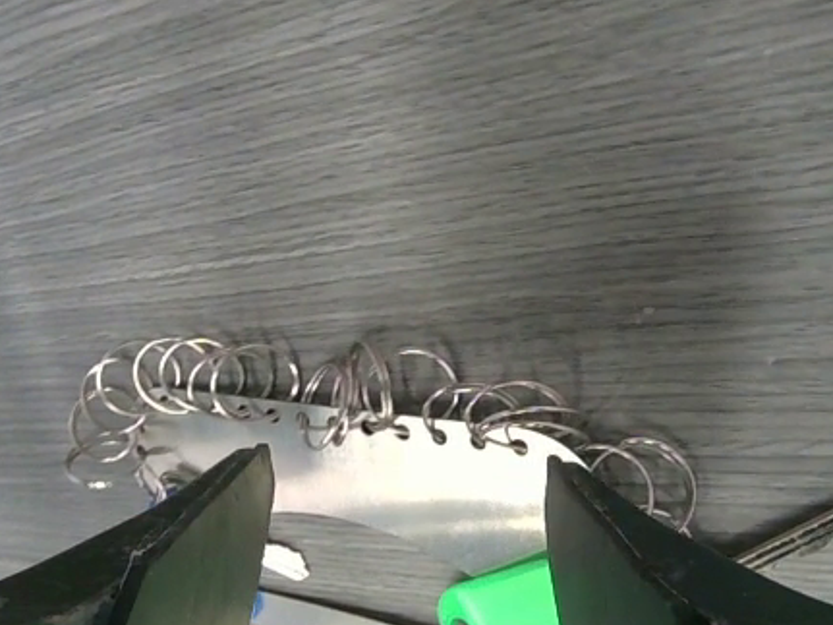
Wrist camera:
> Right or left: which way to slide the gripper toward the coil? Answer in a sentence.
To reach the coil, the hand has to go left.
> How far apart are the jaw tips and the silver key at column 808, row 536 in m? Answer in a sentence.
Measured from the fingertips, the silver key at column 808, row 536 is 0.083 m away.
> Measured only along the gripper's pointing direction, how far away from the fingertips is the coil in m? Answer in a sentence.
Ignoring sideways offset, the coil is ahead of the fingertips along the tool axis by 0.062 m.
